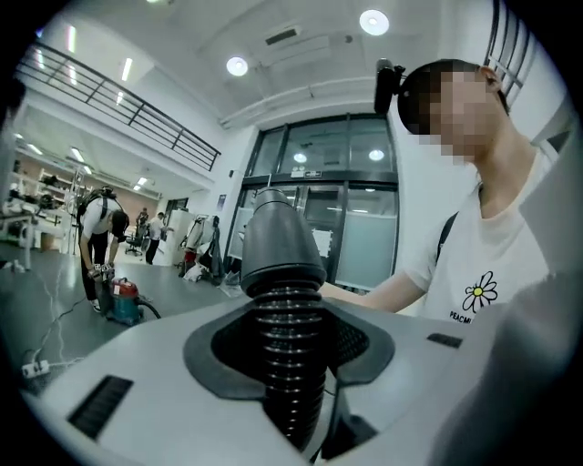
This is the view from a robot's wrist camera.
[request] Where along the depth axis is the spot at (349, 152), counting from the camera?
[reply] ~2.72m
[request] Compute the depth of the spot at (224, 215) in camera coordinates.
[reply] ~3.39m
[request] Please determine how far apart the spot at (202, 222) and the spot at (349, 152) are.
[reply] ~3.80m
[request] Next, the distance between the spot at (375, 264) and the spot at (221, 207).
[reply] ~3.79m
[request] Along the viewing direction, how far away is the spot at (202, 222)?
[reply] ~3.01m
